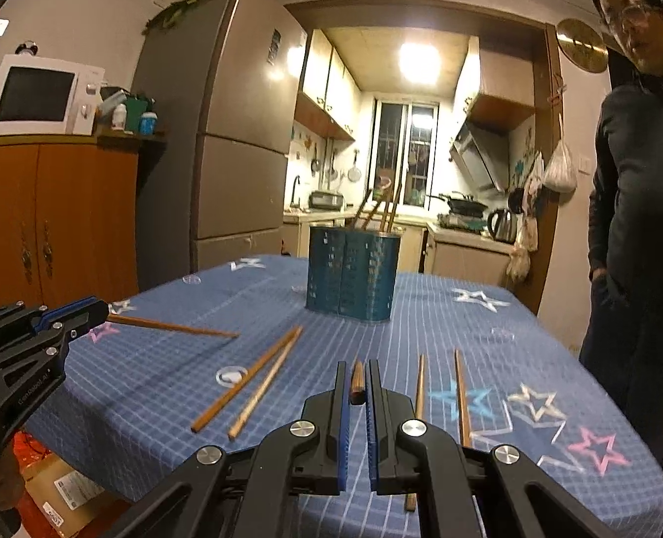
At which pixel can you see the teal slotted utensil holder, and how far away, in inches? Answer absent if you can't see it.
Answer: (x=353, y=274), 18.4 inches
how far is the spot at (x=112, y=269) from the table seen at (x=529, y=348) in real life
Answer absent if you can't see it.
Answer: about 45.5 inches
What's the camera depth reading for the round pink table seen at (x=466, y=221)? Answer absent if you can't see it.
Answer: absent
